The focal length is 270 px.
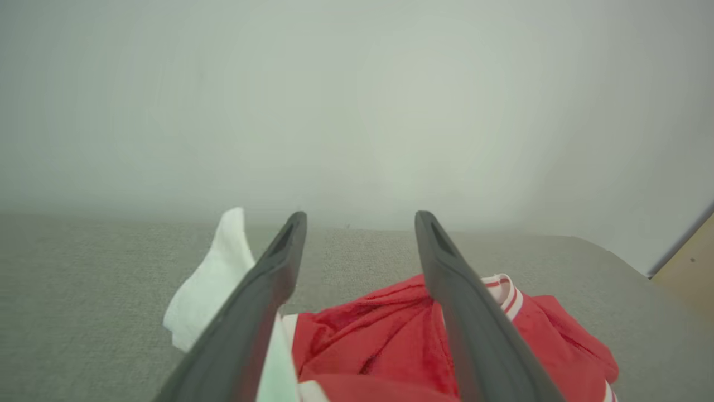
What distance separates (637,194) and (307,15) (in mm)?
913

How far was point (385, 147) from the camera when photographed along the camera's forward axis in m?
0.48

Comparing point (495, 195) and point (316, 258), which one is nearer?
point (316, 258)

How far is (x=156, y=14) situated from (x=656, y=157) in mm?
1050

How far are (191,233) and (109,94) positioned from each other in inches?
9.88

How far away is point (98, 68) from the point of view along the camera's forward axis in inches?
12.88

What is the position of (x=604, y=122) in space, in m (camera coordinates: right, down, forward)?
(0.517, -0.193, 0.544)

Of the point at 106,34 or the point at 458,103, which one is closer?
the point at 106,34

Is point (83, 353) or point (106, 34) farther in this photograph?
point (106, 34)

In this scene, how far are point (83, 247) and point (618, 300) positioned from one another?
659 mm

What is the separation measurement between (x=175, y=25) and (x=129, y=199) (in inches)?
10.88

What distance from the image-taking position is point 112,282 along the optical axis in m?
0.20

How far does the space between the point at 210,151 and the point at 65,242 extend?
0.742ft

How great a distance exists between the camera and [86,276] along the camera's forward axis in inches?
7.95

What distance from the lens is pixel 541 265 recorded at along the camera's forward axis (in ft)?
1.36

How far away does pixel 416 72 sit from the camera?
0.42 m

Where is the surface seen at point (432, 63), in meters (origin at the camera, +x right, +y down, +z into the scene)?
(0.114, -0.236, 0.417)

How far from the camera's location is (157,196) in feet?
1.41

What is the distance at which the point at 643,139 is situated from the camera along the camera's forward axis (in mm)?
591

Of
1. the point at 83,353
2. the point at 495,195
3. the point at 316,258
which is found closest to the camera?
the point at 83,353

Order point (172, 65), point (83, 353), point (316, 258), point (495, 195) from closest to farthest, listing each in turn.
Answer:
point (83, 353), point (316, 258), point (172, 65), point (495, 195)

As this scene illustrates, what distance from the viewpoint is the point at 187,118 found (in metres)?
0.38

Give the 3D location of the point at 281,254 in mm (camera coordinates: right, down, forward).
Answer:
(-25, 13, 85)
